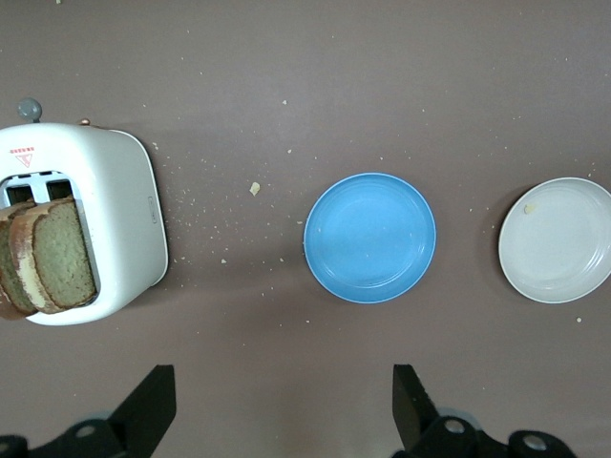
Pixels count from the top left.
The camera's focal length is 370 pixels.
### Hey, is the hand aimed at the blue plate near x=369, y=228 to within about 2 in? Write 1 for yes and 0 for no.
0

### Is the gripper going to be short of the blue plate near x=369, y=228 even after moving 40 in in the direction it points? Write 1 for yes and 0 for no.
0

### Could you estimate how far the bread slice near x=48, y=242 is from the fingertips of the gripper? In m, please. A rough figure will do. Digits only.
0.30

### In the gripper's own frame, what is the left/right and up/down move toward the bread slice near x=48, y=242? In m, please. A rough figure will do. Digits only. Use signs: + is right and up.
-0.24, 0.04

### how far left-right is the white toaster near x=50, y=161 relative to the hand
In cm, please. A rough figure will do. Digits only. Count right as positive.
-26

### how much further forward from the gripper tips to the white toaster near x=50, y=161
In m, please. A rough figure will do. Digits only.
0.23

